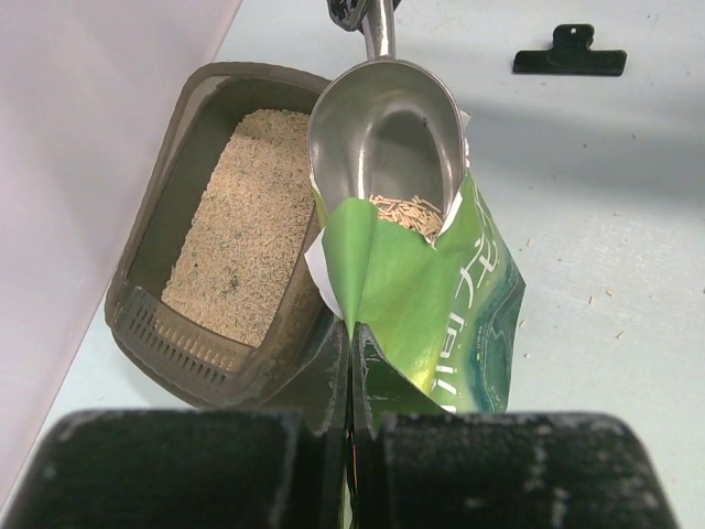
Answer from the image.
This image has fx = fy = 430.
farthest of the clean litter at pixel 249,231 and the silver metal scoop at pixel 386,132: the clean litter
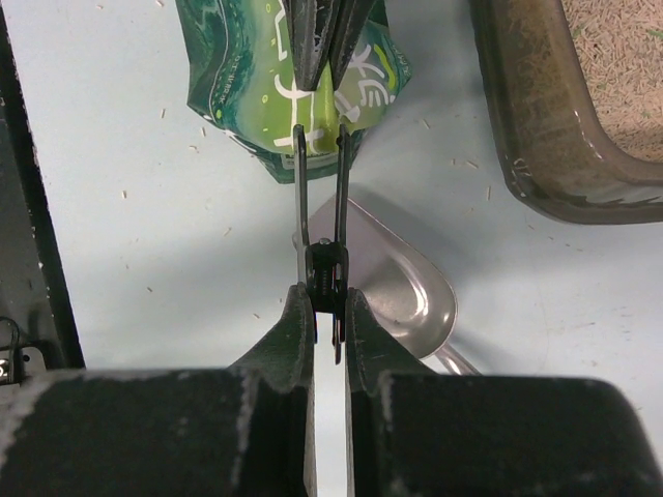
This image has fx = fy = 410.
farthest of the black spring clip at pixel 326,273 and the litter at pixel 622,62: the litter
